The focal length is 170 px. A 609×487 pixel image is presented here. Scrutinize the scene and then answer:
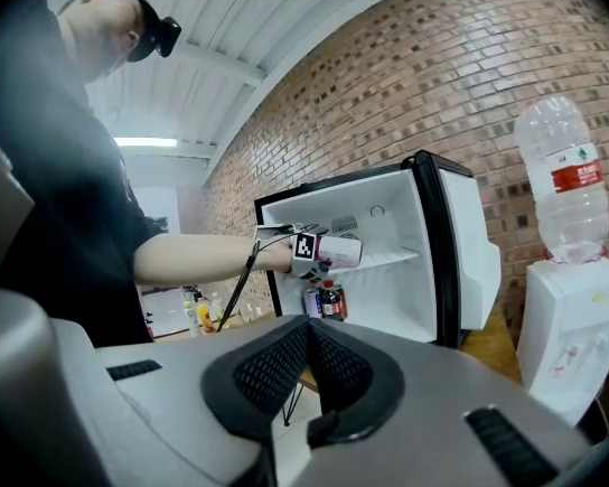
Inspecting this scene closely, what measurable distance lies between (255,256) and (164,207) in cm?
626.7

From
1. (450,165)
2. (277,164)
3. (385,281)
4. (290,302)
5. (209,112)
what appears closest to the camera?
(450,165)

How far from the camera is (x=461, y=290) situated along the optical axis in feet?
0.912

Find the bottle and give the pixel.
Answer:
(342, 251)

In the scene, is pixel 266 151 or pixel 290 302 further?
pixel 266 151

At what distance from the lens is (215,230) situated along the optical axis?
257.4cm

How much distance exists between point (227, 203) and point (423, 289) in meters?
2.256

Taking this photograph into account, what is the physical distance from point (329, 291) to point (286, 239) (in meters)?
0.251

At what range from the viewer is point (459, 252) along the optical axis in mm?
277

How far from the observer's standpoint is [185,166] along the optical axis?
2465 millimetres

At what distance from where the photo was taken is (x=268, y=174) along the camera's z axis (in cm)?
137.8

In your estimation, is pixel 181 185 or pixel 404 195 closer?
pixel 404 195

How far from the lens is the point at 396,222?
0.508m

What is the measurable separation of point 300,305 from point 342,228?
0.295 m

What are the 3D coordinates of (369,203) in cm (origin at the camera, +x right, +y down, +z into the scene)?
(21.9, -13.4, 53.0)

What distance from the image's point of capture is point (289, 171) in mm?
1190

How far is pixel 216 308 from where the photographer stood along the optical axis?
3.138ft

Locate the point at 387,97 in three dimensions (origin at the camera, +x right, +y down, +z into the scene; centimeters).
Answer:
(41.1, -72.2, 61.0)
